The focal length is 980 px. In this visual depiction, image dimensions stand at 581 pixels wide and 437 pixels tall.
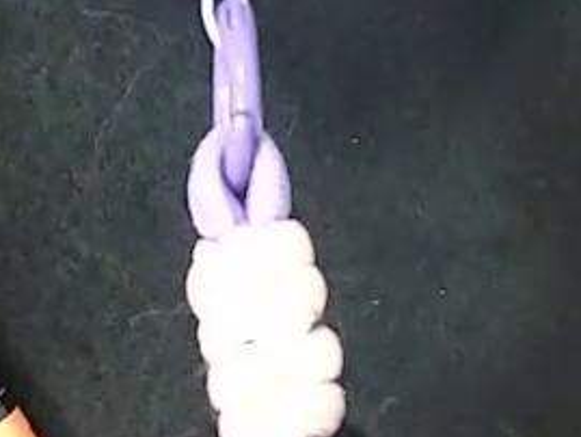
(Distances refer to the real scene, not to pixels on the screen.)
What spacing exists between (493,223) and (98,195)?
3.11 inches

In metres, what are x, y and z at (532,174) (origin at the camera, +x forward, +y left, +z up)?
(0.196, -0.048, 0.009)

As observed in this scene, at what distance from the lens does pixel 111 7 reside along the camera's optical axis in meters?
0.188

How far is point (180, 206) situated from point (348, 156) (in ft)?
0.114

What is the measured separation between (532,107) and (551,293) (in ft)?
0.127

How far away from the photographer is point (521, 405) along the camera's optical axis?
0.208 meters

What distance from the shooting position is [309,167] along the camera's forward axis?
0.195m

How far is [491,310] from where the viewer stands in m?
0.203

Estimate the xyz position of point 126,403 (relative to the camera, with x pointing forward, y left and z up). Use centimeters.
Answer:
(20.5, 3.5, -3.9)

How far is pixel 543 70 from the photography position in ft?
0.628

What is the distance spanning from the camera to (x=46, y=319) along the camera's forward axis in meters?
0.200

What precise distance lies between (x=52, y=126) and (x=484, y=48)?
84 mm

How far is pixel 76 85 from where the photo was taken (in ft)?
0.626

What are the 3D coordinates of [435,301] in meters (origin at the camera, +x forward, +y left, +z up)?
(0.202, -0.030, -0.017)

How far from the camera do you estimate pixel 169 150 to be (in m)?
0.194

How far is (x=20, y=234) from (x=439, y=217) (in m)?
0.083

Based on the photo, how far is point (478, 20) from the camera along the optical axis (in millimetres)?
189

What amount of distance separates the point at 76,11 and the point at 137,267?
0.049m
